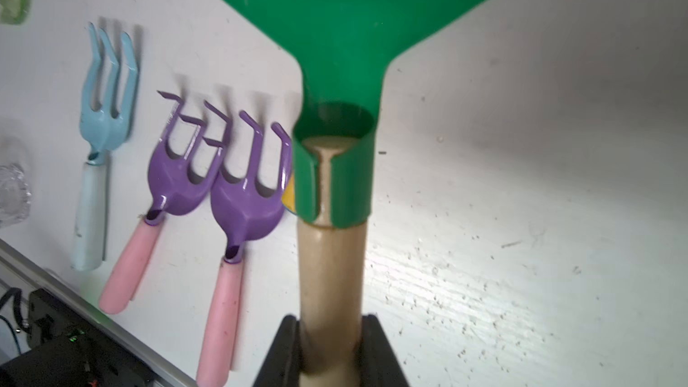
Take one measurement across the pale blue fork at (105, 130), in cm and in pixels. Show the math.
True span: about 19.9 cm
Edge pixels: (92, 269), (113, 50)
Span in the image = sqrt((113 - 92)^2 + (269 - 50)^2) = 220 px
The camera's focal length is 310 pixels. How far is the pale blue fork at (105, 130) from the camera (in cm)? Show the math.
Depth = focal length * true span / span in the image = 310 * 19.9 / 220 = 28.0 cm
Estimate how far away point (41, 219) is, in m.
0.353
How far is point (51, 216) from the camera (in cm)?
34.5
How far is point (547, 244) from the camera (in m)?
0.167
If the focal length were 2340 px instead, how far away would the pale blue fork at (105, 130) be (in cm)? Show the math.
Depth = focal length * true span / span in the image = 2340 * 19.9 / 220 = 211.7 cm
